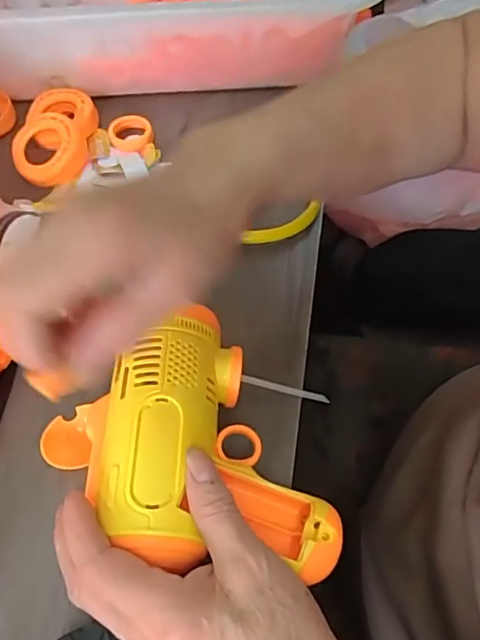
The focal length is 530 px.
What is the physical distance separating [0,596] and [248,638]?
0.139m

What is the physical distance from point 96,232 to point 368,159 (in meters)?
0.161

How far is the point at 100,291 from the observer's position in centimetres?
19.8

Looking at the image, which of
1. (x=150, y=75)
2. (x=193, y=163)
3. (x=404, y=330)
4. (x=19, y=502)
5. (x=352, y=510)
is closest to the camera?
(x=193, y=163)

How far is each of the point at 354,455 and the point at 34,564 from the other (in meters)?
0.260

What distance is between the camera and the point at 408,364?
1.547 ft

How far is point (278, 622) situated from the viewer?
0.675 feet

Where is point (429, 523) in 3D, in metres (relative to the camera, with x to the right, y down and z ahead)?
(0.109, 0.118, 0.298)

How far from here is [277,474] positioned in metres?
0.309

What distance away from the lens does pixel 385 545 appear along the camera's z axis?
12.80 inches

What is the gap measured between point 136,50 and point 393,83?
0.237 m

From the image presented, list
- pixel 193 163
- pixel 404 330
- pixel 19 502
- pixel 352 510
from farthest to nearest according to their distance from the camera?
pixel 404 330 > pixel 352 510 > pixel 19 502 > pixel 193 163

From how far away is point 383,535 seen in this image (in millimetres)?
330

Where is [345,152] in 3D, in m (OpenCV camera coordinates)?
(0.053, -0.083, 0.275)

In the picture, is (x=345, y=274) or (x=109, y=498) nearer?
(x=109, y=498)

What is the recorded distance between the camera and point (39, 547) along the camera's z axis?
10.85 inches

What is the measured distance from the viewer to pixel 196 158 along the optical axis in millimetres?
222

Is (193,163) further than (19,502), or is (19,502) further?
(19,502)

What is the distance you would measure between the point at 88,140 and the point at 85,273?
29.8cm

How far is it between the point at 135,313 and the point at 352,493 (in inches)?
11.20

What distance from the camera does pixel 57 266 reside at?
18.9cm

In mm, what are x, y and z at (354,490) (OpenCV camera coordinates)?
(92, 139, 418)

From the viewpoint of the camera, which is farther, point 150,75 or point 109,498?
point 150,75
